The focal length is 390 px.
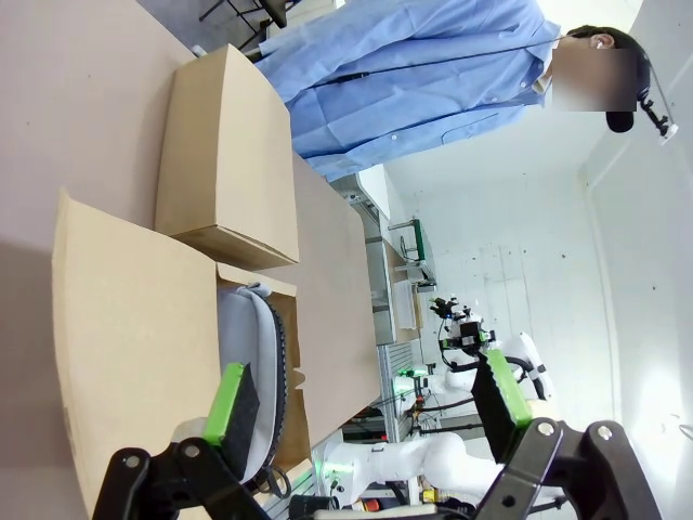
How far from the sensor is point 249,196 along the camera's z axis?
41.8cm

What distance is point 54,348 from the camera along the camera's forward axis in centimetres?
24.9

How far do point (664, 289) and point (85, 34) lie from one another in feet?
11.019

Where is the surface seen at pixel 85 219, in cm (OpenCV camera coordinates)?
(-14.6, -2.6, 18.5)

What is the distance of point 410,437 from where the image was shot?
225.2cm

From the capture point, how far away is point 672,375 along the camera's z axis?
2107mm

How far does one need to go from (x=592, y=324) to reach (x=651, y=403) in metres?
0.936

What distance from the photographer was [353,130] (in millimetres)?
814

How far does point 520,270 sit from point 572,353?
90.4cm

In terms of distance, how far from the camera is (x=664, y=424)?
2.122 m

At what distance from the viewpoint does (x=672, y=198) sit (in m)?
2.096

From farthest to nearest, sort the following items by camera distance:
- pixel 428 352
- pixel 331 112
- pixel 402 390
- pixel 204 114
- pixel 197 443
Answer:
1. pixel 428 352
2. pixel 402 390
3. pixel 331 112
4. pixel 204 114
5. pixel 197 443

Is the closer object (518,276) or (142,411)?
(142,411)

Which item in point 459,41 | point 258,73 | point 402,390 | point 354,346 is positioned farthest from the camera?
point 402,390

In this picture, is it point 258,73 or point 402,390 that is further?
point 402,390

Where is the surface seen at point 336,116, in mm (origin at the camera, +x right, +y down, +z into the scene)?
(-21, -315, 788)

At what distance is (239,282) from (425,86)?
568 millimetres

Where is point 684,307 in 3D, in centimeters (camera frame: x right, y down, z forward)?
(240.4, 29.4, 202.8)

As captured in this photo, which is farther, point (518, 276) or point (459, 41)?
point (518, 276)

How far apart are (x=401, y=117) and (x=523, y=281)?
2.950 metres

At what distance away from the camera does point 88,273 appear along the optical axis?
183mm

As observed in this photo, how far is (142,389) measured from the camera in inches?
8.37

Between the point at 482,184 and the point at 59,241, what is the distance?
379.4cm
